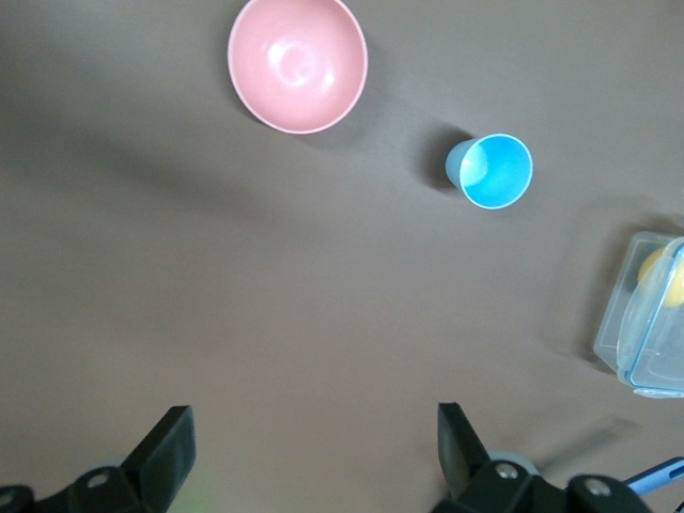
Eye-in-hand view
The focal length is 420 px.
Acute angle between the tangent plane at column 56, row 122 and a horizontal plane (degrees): 0
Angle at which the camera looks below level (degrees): 71
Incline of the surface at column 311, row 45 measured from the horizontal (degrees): 16
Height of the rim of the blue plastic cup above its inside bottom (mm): 75
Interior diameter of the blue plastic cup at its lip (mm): 68
